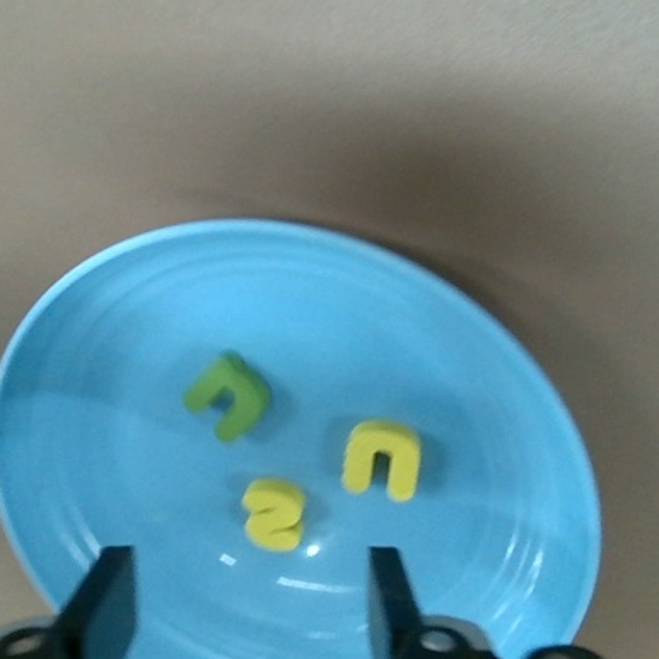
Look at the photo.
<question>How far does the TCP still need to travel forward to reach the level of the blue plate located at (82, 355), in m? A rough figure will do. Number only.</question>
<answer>0.06</answer>
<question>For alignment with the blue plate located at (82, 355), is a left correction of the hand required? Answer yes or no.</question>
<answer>Yes.</answer>
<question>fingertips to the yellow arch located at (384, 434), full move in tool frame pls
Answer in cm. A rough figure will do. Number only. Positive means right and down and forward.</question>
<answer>(+4, -3, +4)</answer>
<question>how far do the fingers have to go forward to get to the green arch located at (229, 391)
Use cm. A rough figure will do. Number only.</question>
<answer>5</answer>
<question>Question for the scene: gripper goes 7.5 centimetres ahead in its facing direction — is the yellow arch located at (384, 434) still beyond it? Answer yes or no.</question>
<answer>No.</answer>
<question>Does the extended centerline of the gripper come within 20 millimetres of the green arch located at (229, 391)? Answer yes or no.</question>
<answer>No.</answer>
